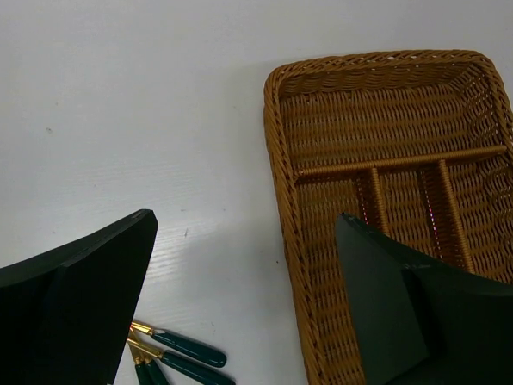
Tell me whether the wicker tray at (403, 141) is left or right of the end effector.
Answer: right
32 centimetres forward along the gripper axis — would that still leave it short of the wicker tray? (Y/N)
Answer: N
